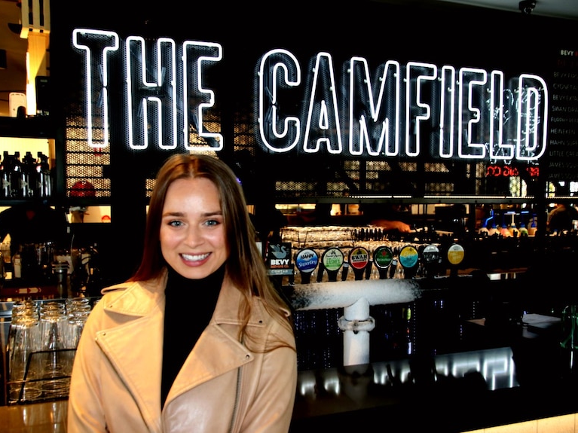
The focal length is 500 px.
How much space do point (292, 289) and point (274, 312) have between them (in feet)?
2.12

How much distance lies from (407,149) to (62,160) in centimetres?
262

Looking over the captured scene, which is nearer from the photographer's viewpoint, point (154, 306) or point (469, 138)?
point (154, 306)

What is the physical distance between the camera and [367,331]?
215 cm

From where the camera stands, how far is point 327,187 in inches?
158

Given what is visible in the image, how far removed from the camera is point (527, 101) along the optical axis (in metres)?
4.36

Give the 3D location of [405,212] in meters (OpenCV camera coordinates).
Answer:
(1.96, -0.06, 8.34)

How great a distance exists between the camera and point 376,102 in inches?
156

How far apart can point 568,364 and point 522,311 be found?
51 cm

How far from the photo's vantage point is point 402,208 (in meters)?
8.56

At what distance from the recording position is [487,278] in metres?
2.52

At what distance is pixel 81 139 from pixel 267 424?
2718 millimetres

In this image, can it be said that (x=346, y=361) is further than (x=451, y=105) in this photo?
No

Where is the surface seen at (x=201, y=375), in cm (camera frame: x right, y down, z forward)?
(-23, 42, 130)

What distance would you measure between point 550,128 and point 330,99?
7.24 feet

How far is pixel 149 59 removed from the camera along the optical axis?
136 inches

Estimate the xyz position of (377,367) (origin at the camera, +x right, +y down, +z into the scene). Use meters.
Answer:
(0.38, 0.65, 2.12)

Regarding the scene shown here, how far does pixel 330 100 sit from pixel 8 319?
2680 mm

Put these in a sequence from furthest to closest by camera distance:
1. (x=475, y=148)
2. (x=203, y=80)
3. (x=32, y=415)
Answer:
(x=475, y=148)
(x=203, y=80)
(x=32, y=415)

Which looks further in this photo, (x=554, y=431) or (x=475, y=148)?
(x=475, y=148)

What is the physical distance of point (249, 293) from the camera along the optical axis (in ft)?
4.87

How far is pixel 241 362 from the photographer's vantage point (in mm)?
1333

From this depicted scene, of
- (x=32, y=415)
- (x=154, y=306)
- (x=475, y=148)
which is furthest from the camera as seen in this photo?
(x=475, y=148)
